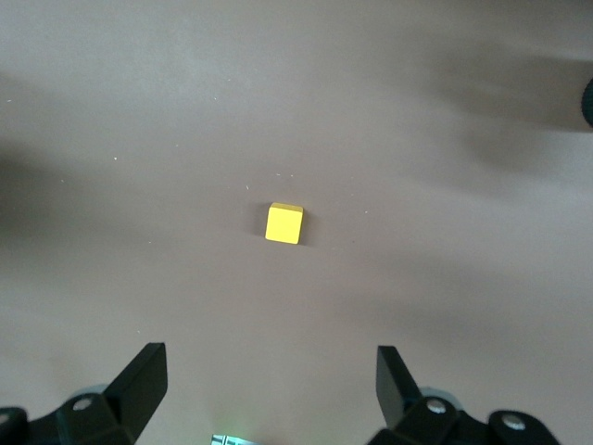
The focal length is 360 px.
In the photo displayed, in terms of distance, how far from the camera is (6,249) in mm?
631

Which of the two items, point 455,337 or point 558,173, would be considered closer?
point 558,173

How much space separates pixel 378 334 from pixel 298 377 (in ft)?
0.545

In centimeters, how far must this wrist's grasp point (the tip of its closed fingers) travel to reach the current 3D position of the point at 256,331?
49.2

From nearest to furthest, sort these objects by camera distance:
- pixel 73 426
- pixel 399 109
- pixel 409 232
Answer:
pixel 73 426
pixel 399 109
pixel 409 232

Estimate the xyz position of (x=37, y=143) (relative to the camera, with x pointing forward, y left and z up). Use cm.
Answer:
(58.7, 43.2, 13.3)

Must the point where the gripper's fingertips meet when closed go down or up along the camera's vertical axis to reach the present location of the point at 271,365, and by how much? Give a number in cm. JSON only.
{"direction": "down", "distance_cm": 19.6}

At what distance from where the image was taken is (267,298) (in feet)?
2.030

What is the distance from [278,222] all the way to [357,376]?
322 millimetres

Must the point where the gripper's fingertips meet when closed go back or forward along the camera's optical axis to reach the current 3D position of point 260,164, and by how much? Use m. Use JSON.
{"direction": "forward", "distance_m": 0.407}

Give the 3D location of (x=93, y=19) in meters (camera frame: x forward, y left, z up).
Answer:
(0.541, 0.313, 0.311)

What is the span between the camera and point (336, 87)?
539 mm

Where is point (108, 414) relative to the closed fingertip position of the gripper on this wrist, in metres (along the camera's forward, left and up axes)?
(-0.056, 0.047, 0.002)

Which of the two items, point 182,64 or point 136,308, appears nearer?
point 182,64

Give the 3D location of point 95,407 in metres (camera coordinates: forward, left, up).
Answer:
(0.110, 0.063, -0.057)

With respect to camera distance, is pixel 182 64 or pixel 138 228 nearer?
pixel 182 64

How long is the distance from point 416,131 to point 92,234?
563 mm

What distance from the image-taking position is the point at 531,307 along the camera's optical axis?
0.591 metres

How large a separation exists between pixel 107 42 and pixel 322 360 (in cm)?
62.8

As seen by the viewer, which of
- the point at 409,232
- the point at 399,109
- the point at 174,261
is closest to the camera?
the point at 399,109

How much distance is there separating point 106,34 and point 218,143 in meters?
0.234

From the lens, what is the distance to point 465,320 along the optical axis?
604mm

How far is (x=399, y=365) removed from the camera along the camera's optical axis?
126 mm

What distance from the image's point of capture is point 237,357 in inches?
25.48

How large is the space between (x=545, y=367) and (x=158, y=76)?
0.802 meters

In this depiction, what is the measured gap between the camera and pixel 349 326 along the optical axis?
2.034ft

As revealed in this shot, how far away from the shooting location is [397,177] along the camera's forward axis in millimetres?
561
